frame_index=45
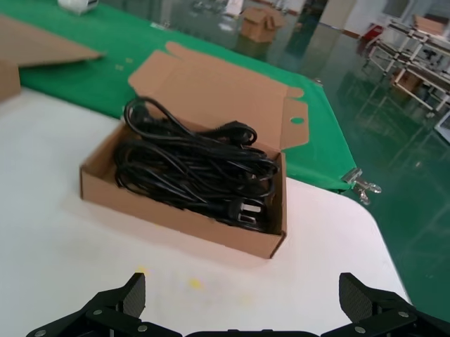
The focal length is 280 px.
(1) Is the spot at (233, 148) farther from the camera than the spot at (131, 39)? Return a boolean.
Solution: false
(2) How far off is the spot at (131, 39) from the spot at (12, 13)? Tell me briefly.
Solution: They're about 267mm apart.
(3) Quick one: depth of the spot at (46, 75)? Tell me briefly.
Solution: Close to 488mm.
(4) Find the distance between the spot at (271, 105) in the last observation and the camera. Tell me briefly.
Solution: It's roughly 529mm from the lens.
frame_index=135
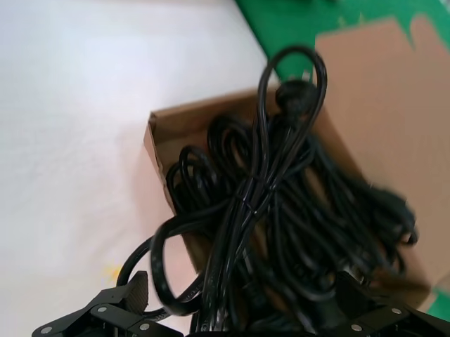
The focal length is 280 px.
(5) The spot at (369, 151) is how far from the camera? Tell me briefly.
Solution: Depth: 288mm.
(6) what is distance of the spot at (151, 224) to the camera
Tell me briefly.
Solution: The spot at (151, 224) sits about 234mm away.
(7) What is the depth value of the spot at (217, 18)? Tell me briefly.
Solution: Approximately 359mm.
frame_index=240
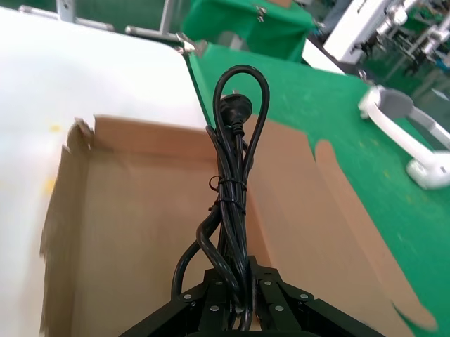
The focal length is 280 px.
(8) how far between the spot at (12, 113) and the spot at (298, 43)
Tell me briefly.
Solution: Just about 1167mm.
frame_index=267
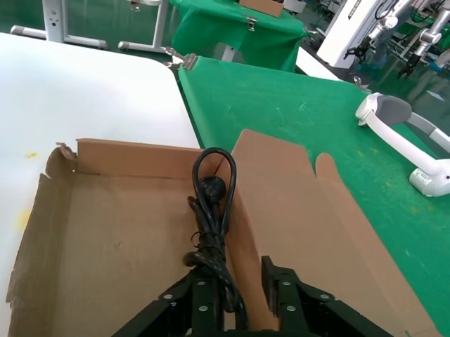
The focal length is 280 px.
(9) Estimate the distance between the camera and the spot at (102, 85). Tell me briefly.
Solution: It's about 447mm away.
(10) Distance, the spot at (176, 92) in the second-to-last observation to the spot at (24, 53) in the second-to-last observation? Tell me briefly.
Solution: ~230mm
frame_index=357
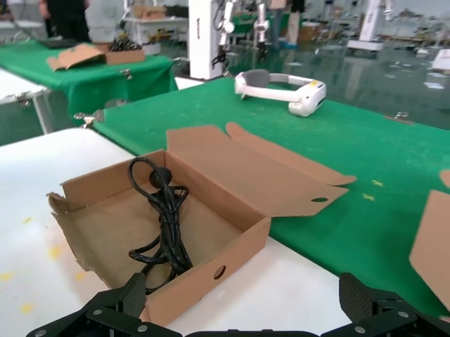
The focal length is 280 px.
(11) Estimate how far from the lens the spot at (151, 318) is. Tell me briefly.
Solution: Estimated at 253mm.
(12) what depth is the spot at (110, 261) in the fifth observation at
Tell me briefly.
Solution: It's about 337mm away.
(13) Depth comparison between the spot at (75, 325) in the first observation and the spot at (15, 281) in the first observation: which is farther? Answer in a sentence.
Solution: The farther one is the spot at (15, 281) in the first observation.
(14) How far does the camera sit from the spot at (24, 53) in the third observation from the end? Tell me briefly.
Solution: 407mm, roughly.
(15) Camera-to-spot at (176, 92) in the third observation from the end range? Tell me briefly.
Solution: 481mm from the camera.
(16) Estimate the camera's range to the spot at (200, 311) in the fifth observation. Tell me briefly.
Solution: I'd say 292mm.
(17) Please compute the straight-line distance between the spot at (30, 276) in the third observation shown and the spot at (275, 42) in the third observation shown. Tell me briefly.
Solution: roughly 1188mm
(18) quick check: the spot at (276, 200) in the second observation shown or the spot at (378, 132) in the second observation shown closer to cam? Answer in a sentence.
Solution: The spot at (276, 200) in the second observation shown is in front.
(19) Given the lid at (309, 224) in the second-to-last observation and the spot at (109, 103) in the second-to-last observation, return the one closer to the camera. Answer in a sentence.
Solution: The lid at (309, 224) in the second-to-last observation is in front.
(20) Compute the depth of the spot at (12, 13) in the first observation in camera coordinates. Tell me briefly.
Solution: Its depth is about 645mm.
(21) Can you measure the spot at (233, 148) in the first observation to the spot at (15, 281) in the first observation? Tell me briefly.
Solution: That's roughly 284mm.
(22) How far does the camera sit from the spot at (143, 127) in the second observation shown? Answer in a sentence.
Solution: The spot at (143, 127) in the second observation shown sits about 265mm away.
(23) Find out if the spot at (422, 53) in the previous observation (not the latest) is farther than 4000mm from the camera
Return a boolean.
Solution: false
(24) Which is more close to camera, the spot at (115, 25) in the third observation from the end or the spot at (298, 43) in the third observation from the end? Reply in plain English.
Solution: the spot at (298, 43) in the third observation from the end
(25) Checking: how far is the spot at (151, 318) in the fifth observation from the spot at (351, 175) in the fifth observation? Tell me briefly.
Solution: Roughly 407mm.
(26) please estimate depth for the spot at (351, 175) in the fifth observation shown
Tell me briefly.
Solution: About 500mm.
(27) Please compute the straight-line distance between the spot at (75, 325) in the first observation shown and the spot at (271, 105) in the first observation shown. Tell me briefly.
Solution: 488mm
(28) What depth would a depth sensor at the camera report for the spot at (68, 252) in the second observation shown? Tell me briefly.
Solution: Close to 205mm.
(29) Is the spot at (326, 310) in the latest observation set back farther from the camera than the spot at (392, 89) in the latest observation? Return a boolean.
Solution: false
